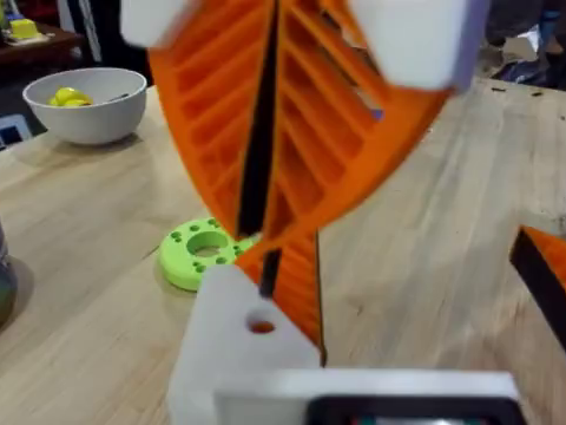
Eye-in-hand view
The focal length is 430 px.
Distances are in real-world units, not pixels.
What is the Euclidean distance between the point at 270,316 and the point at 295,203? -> 3.6 cm.
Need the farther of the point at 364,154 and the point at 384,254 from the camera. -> The point at 384,254.
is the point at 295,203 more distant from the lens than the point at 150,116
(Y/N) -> N.
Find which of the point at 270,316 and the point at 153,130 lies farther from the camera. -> The point at 153,130.
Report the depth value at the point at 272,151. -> 13.2 cm.
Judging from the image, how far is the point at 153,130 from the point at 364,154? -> 60.4 cm.
